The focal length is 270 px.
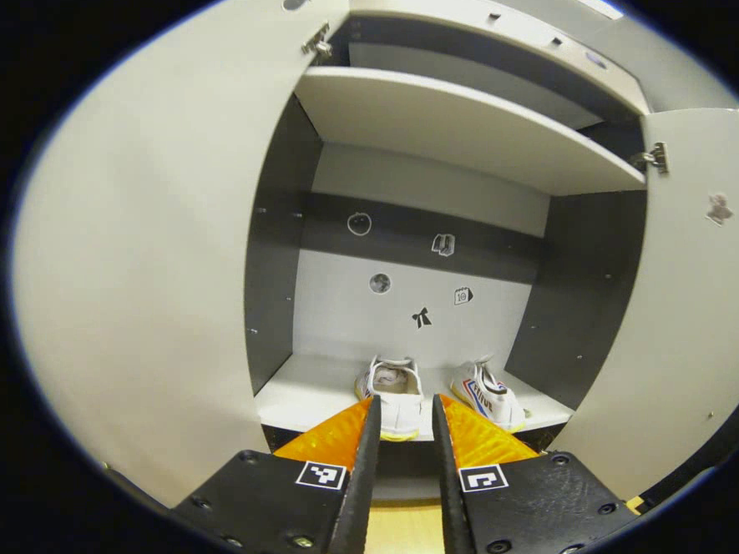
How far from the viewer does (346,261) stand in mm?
484

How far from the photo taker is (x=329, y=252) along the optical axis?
1.577ft

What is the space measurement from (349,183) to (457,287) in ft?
0.983

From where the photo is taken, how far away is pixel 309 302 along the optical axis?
506mm

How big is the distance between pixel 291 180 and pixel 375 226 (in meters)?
0.187

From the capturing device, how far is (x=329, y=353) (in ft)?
1.743

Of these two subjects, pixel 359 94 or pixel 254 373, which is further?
pixel 254 373

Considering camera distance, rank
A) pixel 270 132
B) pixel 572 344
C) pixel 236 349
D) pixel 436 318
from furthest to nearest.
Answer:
pixel 436 318 → pixel 572 344 → pixel 236 349 → pixel 270 132

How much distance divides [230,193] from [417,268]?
37.2cm

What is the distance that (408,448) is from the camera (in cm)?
42.9

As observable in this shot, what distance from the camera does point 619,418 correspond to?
0.175 m

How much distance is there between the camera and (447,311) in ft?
1.658

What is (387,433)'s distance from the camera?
0.237 m

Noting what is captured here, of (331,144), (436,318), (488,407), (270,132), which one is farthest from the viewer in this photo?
(436,318)

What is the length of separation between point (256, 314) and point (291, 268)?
16.3 centimetres

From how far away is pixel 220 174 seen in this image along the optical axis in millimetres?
149

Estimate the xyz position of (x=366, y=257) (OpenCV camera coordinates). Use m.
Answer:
(-0.005, -0.040, 0.482)

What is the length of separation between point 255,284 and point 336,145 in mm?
319

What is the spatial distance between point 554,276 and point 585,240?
4.28 inches

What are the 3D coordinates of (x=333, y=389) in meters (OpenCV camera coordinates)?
(-0.064, 0.200, 0.389)

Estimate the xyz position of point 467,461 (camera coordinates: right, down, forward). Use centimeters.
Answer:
(3.0, 7.4, 6.7)

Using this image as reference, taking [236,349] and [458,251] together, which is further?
[458,251]

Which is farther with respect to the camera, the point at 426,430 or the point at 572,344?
the point at 572,344
